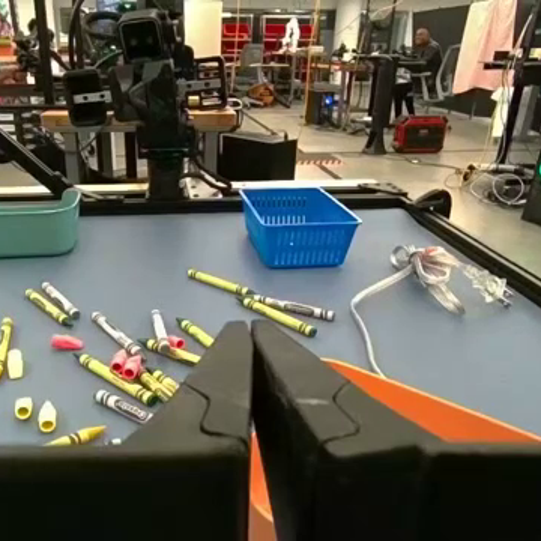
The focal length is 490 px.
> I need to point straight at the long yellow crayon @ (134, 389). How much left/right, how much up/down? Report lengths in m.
That's 0.058 m left and 0.146 m down.
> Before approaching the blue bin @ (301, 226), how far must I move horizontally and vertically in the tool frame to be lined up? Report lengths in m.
The alignment correction needed for the blue bin @ (301, 226) in the tool frame is 0.096 m right and 0.083 m down.
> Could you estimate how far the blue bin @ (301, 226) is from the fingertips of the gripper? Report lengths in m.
0.430 m, roughly.
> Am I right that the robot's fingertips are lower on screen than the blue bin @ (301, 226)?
Yes.
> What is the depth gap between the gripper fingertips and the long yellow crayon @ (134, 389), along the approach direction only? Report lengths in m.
The long yellow crayon @ (134, 389) is 0.201 m ahead.
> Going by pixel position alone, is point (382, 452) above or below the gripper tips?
Point (382, 452) appears below the gripper tips in the photo.
